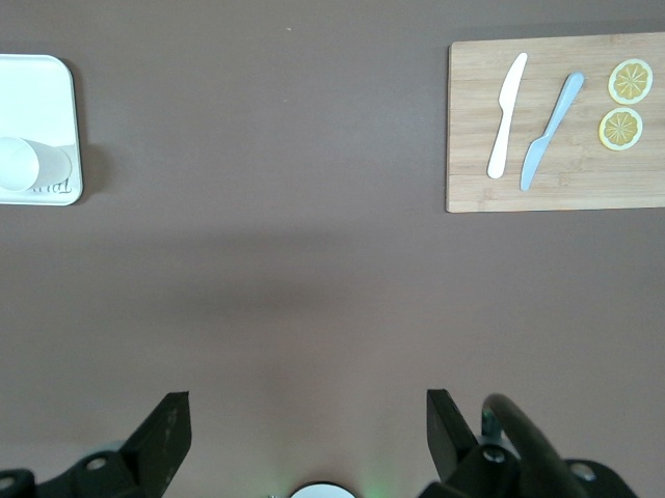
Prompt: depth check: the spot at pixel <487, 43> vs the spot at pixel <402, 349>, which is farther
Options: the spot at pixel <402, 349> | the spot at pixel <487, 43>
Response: the spot at pixel <402, 349>

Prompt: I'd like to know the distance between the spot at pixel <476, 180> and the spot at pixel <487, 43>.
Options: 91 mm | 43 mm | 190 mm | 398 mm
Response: 190 mm

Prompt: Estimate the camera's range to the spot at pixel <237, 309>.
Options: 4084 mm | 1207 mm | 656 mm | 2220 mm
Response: 656 mm

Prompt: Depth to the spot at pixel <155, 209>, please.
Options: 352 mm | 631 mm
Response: 631 mm

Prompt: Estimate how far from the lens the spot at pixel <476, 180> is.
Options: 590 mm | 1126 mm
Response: 590 mm

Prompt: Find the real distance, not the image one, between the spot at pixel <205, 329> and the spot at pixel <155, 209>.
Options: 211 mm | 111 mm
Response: 211 mm

